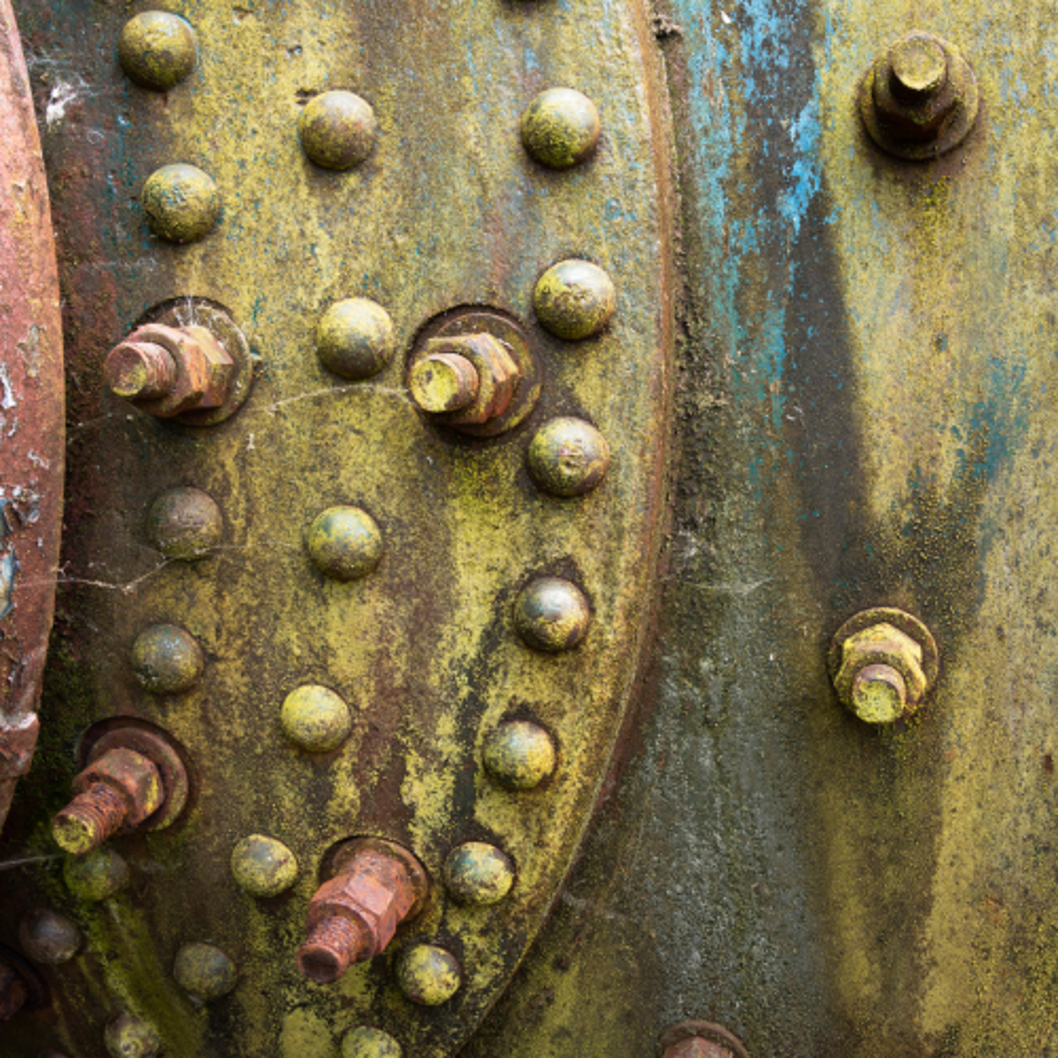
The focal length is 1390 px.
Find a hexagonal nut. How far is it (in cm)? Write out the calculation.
Pixel: (487, 371)
Endpoints: (466, 335), (496, 415)
Apparent size = √((496 − 466)² + (415 − 335)²) = 85 px
Actual size ≈ 3.1 cm
Depth = focal length × actual size ÷ apparent size = 1390 × 3.1 ÷ 85 = 50.7 cm
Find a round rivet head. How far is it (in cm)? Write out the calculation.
Pixel: (574, 299)
Endpoints: (534, 305), (616, 295)
Apparent size = √((616 − 534)² + (305 − 295)²) = 83 px
Actual size ≈ 3.1 cm
Depth = focal length × actual size ÷ apparent size = 1390 × 3.1 ÷ 83 = 51.9 cm
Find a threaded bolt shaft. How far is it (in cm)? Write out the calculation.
Pixel: (89, 819)
Endpoints: (58, 843), (121, 796)
Apparent size = √((121 − 58)² + (843 − 796)²) = 79 px
Actual size ≈ 2.9 cm
Depth = focal length × actual size ÷ apparent size = 1390 × 2.9 ÷ 79 = 51.0 cm
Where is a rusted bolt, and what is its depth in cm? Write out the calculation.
Pixel: (360, 906)
Endpoints: (307, 976), (405, 849)
Apparent size = √((405 − 307)² + (976 − 849)²) = 160 px
Actual size ≈ 5.8 cm
Depth = focal length × actual size ÷ apparent size = 1390 × 5.8 ÷ 160 = 50.4 cm
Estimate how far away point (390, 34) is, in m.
0.524
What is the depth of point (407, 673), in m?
0.532
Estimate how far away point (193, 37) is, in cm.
53.0
